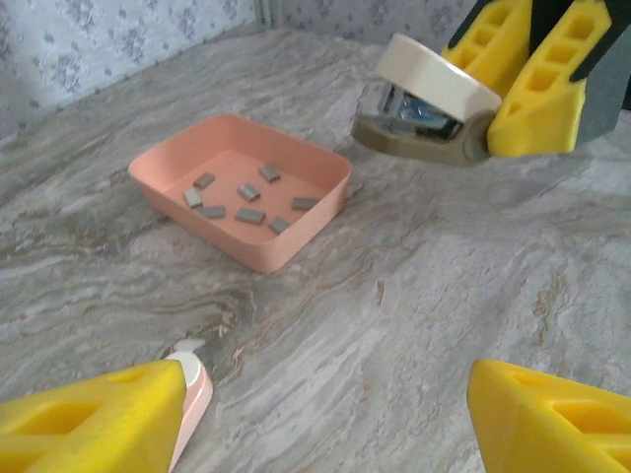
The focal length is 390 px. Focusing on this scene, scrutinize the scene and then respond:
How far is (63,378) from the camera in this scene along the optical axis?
0.259m

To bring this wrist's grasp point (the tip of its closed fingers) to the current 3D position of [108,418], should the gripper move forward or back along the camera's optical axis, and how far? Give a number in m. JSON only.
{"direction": "back", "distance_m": 0.029}

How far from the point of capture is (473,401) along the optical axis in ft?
0.294

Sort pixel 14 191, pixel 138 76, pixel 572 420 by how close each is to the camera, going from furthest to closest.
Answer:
pixel 138 76 > pixel 14 191 > pixel 572 420

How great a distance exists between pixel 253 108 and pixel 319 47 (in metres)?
0.227

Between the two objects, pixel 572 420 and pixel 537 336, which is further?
pixel 537 336

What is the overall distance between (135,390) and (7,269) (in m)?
0.346

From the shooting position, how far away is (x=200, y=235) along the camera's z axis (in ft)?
1.121

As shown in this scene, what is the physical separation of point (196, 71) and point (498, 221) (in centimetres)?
50.3

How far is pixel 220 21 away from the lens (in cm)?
72.2

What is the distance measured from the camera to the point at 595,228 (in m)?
0.344

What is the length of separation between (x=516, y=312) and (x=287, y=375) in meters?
0.174

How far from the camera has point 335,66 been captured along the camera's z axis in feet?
1.979

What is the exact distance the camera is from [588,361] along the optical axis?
0.258m

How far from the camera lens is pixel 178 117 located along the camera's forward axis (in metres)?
0.503

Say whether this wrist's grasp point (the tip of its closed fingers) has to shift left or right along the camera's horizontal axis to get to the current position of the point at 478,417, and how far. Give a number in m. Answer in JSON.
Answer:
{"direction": "right", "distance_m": 0.034}

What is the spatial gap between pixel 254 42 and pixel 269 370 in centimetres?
61.5

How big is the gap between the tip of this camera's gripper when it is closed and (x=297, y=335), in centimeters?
18.9

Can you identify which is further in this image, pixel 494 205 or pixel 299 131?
pixel 299 131

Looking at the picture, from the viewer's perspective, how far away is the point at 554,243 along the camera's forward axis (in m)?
0.333

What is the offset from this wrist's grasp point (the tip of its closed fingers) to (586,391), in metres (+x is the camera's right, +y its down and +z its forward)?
(0.048, -0.006, -0.022)

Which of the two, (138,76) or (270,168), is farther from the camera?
(138,76)

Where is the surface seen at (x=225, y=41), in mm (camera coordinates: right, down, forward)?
(-172, -353, 694)

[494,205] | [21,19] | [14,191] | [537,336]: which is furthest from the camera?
[21,19]

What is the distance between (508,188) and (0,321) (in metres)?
0.457

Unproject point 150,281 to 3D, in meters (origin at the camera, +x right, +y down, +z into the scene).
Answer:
(-0.139, 0.036, 0.316)

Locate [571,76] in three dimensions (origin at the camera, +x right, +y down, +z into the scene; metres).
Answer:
(0.096, -0.061, 0.146)
